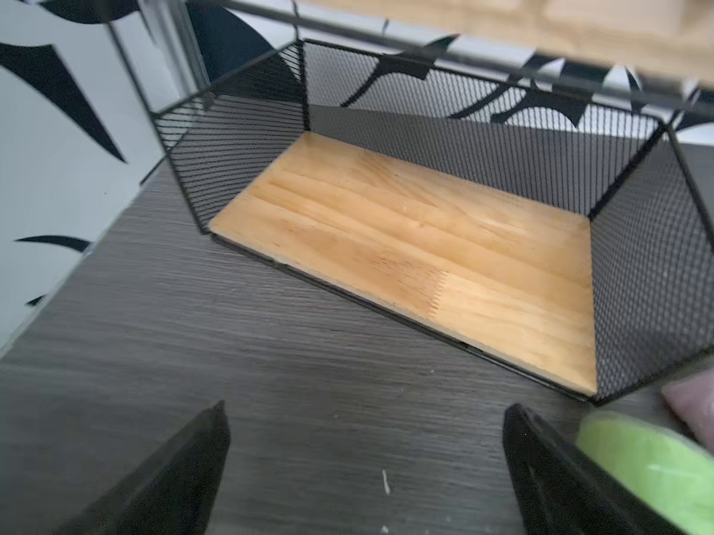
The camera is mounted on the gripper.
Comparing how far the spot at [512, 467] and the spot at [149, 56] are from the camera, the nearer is the spot at [512, 467].
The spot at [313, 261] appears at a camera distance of 22.1 cm.
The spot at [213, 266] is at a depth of 23.1 cm.
